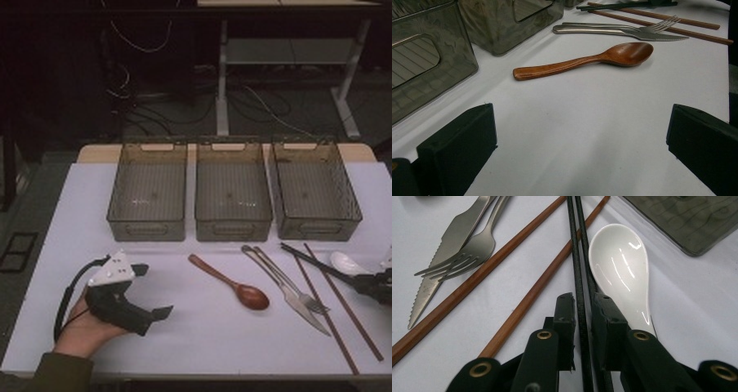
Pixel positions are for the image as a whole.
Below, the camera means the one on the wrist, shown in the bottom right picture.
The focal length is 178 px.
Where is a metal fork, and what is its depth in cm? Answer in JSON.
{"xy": [473, 249], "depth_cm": 13.8}
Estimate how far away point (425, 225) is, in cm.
15.0
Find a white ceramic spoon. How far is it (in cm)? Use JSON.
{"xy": [620, 265], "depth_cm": 12.8}
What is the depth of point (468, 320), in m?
0.117
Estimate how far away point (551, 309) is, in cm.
12.1
